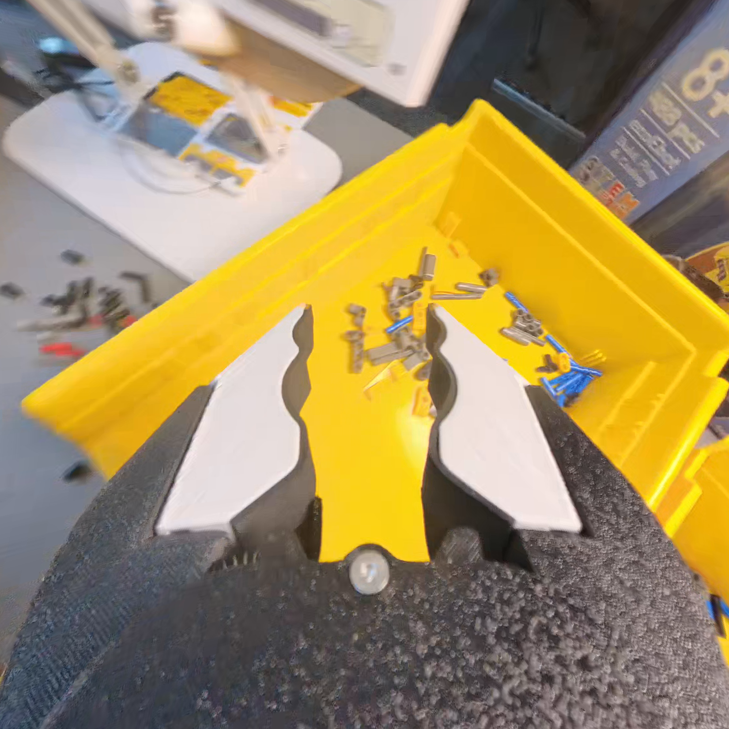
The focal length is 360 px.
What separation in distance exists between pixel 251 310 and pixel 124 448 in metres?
0.096

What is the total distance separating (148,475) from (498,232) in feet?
0.869

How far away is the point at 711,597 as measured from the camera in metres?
0.247

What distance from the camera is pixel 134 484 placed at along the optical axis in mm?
70

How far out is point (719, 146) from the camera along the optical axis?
175 millimetres

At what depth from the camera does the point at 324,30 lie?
11.3 centimetres

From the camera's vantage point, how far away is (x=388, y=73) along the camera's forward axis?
11.5cm

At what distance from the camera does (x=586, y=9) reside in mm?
1414

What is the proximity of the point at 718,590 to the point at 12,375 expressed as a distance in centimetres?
48.9

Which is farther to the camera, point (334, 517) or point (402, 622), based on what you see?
point (334, 517)

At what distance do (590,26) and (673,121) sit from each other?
200.4 centimetres

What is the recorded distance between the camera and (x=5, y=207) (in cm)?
26.2

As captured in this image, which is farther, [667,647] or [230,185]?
[230,185]

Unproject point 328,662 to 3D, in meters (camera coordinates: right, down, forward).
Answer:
(-0.004, 0.036, 0.046)

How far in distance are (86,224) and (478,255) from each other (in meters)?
0.306

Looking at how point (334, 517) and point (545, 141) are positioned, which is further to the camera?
point (545, 141)

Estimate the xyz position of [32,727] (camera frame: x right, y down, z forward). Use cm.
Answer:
(-3.8, 4.2, 4.5)

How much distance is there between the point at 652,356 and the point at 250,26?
285mm

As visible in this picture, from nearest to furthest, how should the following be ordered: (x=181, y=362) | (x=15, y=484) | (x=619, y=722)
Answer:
1. (x=619, y=722)
2. (x=181, y=362)
3. (x=15, y=484)

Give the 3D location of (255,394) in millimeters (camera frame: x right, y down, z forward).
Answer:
(-27, 7, 91)

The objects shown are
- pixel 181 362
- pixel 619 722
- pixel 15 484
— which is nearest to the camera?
pixel 619 722

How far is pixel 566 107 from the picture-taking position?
1.326 m

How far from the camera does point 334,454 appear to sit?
0.245 metres
